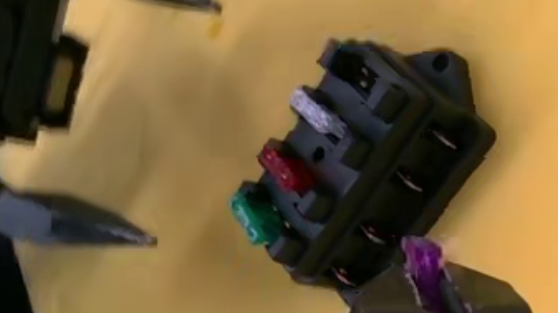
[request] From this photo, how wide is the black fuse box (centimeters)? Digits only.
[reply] 5.0
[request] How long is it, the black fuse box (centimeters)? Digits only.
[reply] 7.7
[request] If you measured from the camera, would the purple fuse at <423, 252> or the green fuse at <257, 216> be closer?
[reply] purple fuse
